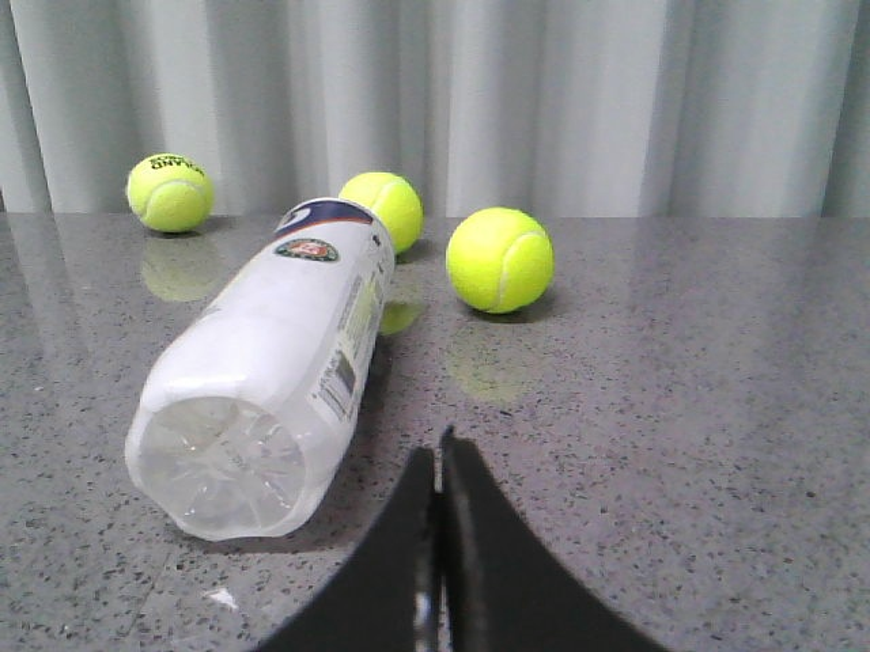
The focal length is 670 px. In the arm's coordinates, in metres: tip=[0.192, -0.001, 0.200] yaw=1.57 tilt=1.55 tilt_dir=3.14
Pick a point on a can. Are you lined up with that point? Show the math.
Can: pixel (279, 367)
Where the gripper would land if it went straight down: below the image
Gap right in the image ≈ -0.054 m
Gap up in the image ≈ 0.100 m
Image right, in the arm's axes = (cos(yaw), sin(yaw)) = (cos(1.57), sin(1.57)) = (0.001, 1.000)
Image up, in the arm's axes = (-sin(yaw), cos(yaw)) = (-1.000, 0.001)
Move = gap right * image right + gap up * image up = -0.054 * (0.001, 1.000) + 0.100 * (-1.000, 0.001) = (-0.100, -0.054) m
Target = tip + move = (0.192, -0.001) + (-0.100, -0.054) = (0.092, -0.055) m
Distance to move = sqrt((-0.100)^2 + (-0.054)^2) = 0.114 m
Lined up (within 0.02 m)? 0.114 >= 0.02, so no
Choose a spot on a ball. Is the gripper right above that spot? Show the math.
Ball: pixel (499, 258)
Where the gripper would land if it went straight down: below the image
Gap right in the image ≈ 0.035 m
Gap up in the image ≈ 0.278 m
Image right, in the arm's axes = (cos(yaw), sin(yaw)) = (cos(1.57), sin(1.57)) = (0.001, 1.000)
Image up, in the arm's axes = (-sin(yaw), cos(yaw)) = (-1.000, 0.001)
Move = gap right * image right + gap up * image up = 0.035 * (0.001, 1.000) + 0.278 * (-1.000, 0.001) = (-0.278, 0.035) m
Target = tip + move = (0.192, -0.001) + (-0.278, 0.035) = (-0.086, 0.034) m
Distance to move = sqrt((-0.278)^2 + 0.035^2) = 0.280 m
Lined up (within 0.02 m)? 0.280 >= 0.02, so no
